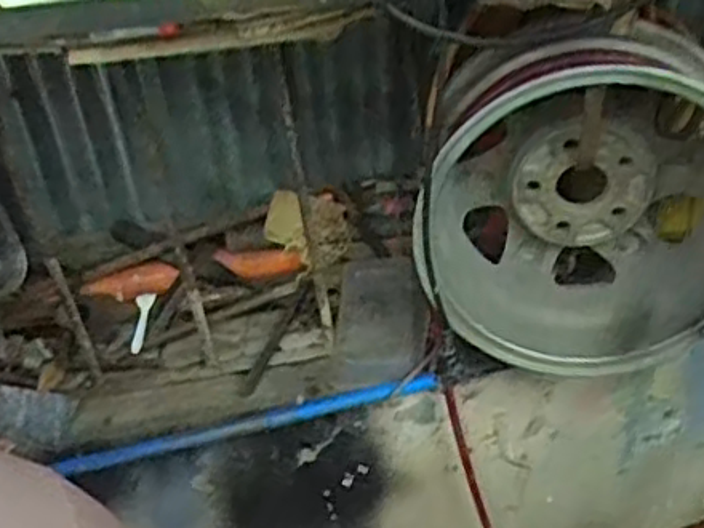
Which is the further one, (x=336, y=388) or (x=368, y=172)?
(x=368, y=172)

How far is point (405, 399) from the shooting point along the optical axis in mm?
1188

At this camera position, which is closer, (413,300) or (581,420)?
(413,300)

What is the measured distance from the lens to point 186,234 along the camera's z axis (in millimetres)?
1316

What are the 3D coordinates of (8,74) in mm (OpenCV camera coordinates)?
(-454, -251, 1218)

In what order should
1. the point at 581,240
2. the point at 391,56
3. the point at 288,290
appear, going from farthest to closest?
the point at 288,290
the point at 581,240
the point at 391,56

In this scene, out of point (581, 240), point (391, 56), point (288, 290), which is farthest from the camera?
point (288, 290)

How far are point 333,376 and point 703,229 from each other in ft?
1.649

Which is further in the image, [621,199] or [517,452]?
[517,452]

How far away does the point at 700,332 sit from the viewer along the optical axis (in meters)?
1.032

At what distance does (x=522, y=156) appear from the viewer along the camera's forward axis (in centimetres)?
103.1

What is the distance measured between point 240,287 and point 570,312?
45.4 centimetres

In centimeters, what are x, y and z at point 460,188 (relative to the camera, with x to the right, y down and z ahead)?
(14.0, -9.9, 116.7)

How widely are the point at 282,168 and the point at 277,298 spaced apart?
0.185 metres

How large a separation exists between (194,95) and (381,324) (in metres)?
0.395

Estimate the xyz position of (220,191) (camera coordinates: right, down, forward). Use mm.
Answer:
(-198, -109, 1367)

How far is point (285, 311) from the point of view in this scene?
4.112 ft

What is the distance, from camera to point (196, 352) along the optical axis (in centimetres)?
120.4

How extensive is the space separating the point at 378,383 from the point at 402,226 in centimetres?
29.3

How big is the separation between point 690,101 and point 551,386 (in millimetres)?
461

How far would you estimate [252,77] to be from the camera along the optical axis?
1.151 m

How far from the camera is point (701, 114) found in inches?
38.41

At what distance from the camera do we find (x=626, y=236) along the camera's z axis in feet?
3.776
